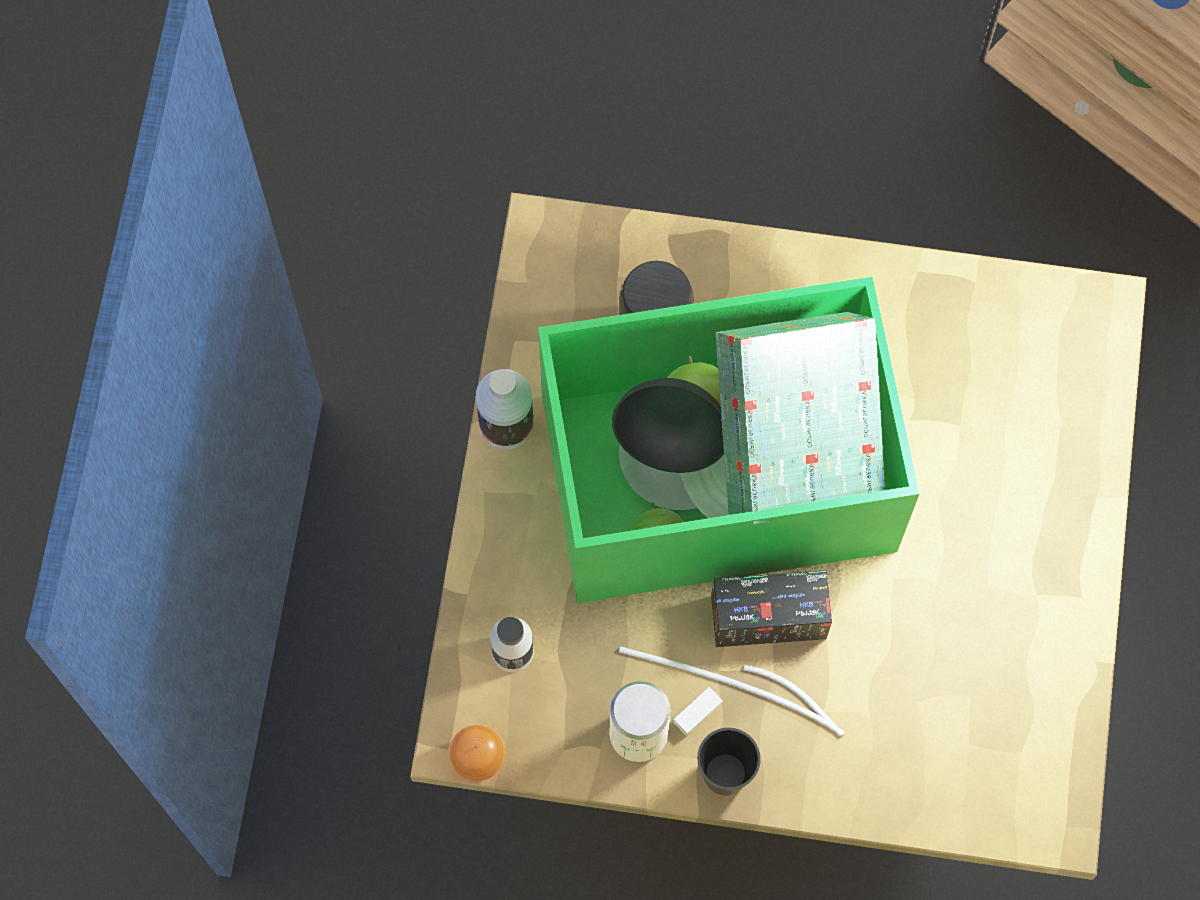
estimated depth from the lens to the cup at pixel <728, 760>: 2.9 meters.
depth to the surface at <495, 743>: 2.9 meters.
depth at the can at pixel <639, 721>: 2.8 meters.
